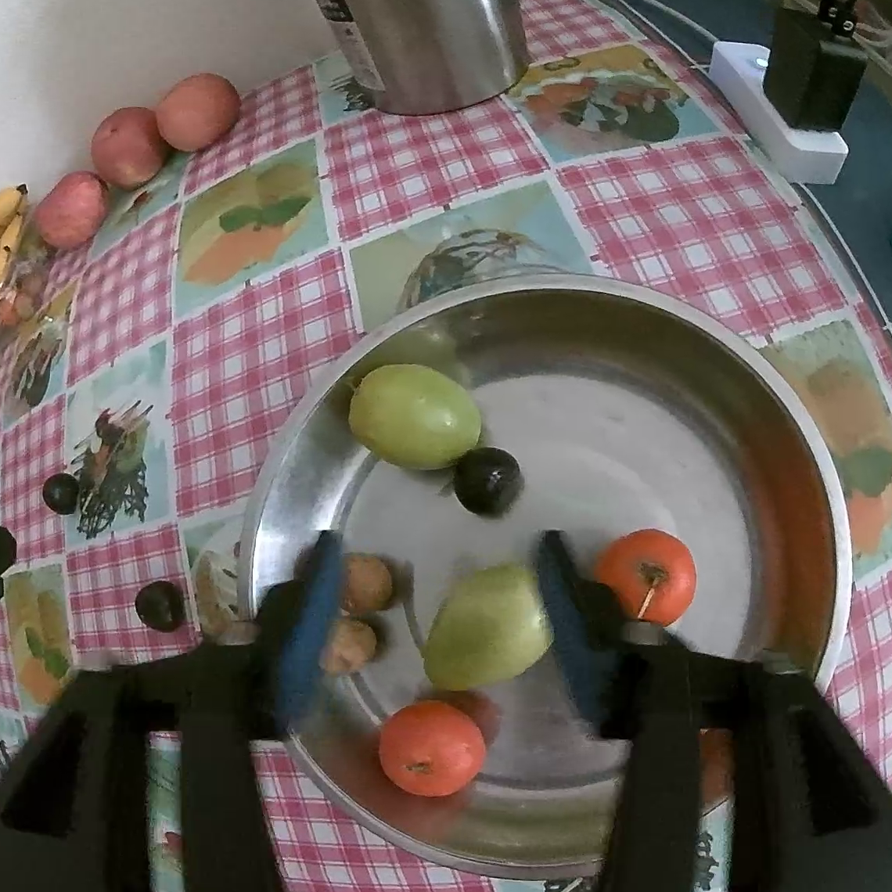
Which side border of the image, left or right, has more space between it and the steel bowl at (634, 413)?
left

From the point of view of a person staring straight into this camera, is the steel bowl at (634, 413) toward their right or left?
left

